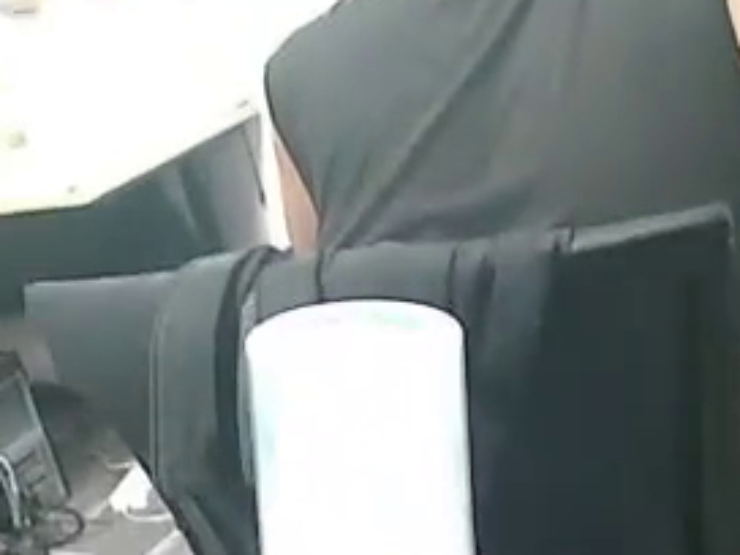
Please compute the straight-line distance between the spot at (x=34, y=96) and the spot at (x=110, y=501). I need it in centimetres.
The estimated distance from the spot at (x=110, y=501) to the spot at (x=34, y=96) is 95.3 centimetres.
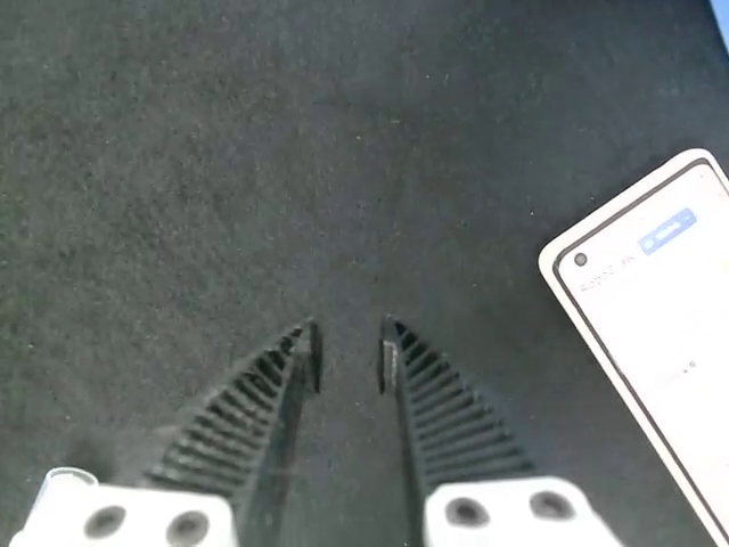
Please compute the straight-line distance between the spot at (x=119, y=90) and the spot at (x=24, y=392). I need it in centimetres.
The estimated distance from the spot at (x=24, y=392) to the spot at (x=119, y=90) is 11.3 centimetres.
